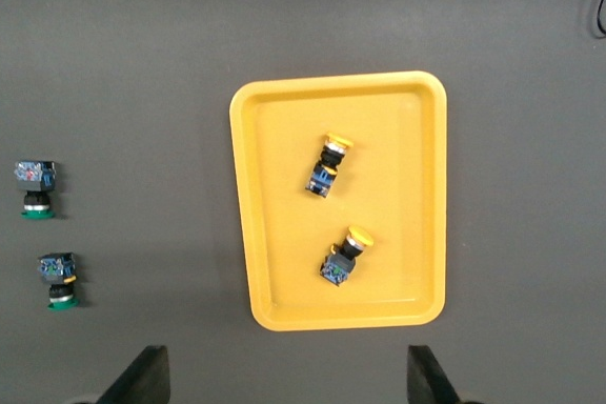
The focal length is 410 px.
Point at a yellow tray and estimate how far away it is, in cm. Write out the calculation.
Position in the image: (389, 188)
Edges: (336, 77), (349, 327)
Apparent size = √((349 − 336)² + (327 − 77)²) = 250 px
Physical size ≈ 33.2 cm
Depth = focal length × physical size ÷ apparent size = 410 × 33.2 ÷ 250 = 54.4 cm
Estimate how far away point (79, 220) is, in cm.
57.4
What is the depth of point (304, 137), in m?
0.531
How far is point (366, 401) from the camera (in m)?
0.628
